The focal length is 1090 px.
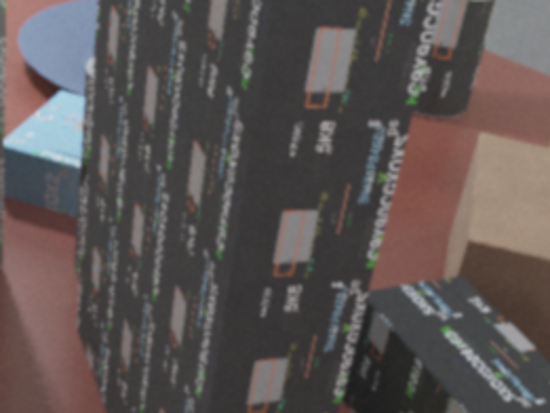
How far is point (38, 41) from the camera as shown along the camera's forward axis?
0.892 meters

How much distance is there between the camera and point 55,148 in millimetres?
696

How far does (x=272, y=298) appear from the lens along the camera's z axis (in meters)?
0.370

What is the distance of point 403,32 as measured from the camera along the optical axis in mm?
333

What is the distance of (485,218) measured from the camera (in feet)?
2.009

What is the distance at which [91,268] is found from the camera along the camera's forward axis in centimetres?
55.4

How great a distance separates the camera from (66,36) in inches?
36.22

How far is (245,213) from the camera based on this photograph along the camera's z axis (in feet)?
1.141
